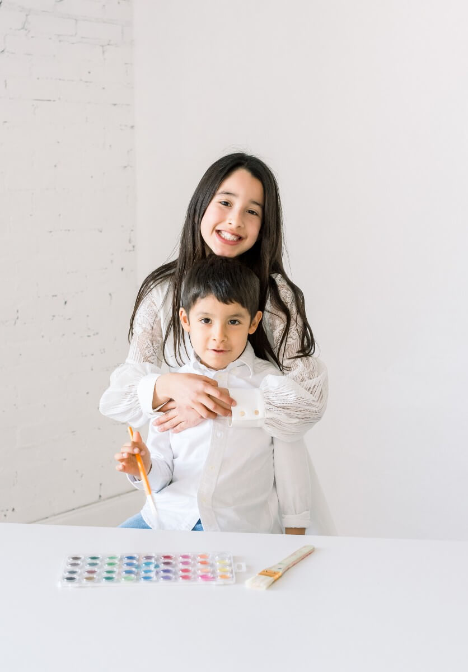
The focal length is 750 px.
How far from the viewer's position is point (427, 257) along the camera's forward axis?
2217 millimetres

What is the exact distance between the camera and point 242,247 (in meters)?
1.62

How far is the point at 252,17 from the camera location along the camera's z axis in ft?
8.23

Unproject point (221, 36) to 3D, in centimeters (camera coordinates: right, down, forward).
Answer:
(-4, -105, 262)

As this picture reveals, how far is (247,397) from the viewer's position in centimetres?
145

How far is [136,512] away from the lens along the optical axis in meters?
3.03

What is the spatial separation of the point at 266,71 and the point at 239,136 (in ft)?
0.76

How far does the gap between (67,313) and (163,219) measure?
52 centimetres

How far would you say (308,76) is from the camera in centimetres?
240

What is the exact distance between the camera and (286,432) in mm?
1465

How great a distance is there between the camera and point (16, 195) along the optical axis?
249 cm

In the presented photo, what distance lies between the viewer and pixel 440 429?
226 centimetres

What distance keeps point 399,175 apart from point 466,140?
0.75 feet

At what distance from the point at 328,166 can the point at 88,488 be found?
149 cm

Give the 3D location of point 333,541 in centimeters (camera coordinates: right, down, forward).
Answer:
(15, 31, 112)

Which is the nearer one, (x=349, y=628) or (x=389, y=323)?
(x=349, y=628)

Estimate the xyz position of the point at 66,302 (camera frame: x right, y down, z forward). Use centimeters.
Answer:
(-60, -12, 268)

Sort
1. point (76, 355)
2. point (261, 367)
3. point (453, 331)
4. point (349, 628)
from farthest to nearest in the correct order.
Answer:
point (76, 355), point (453, 331), point (261, 367), point (349, 628)

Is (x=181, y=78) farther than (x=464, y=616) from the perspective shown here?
Yes

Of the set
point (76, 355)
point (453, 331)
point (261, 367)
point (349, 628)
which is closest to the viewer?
point (349, 628)

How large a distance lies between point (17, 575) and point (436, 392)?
5.11ft

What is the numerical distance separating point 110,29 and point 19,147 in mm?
609
